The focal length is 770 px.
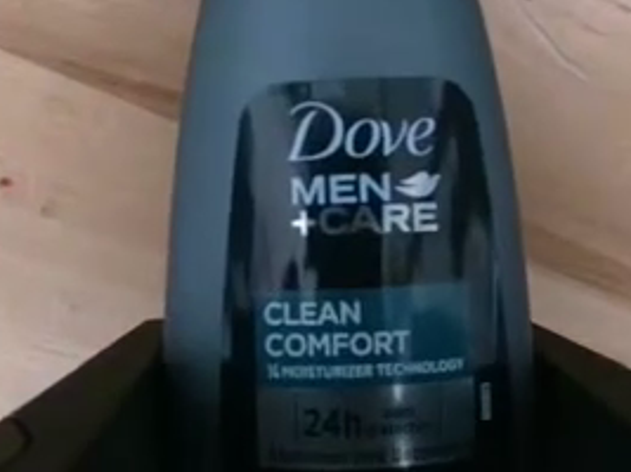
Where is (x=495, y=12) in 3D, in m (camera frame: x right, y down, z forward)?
(0.024, -0.030, 0.102)

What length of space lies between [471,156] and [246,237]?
0.03 meters

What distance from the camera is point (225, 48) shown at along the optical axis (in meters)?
0.08

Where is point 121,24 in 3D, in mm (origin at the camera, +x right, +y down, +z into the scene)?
(-26, -28, 101)

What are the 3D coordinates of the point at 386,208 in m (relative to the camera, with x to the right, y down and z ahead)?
(0.007, -0.003, 0.080)

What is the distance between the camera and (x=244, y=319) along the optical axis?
3.20 inches

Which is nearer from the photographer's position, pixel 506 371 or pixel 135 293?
pixel 506 371

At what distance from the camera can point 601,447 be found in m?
0.08

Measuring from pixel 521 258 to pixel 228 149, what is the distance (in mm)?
36

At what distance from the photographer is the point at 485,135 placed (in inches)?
3.32

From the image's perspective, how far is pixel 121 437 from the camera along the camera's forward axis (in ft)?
0.26

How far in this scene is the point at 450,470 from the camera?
0.08 metres

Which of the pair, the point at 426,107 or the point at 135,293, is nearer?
the point at 426,107

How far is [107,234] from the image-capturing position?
11.1 cm

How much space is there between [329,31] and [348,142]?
0.039ft

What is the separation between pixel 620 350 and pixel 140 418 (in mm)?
76

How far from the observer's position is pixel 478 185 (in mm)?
83

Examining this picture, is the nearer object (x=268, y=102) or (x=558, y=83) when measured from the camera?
(x=268, y=102)

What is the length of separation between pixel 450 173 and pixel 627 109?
40 mm

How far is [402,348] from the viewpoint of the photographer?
80 millimetres
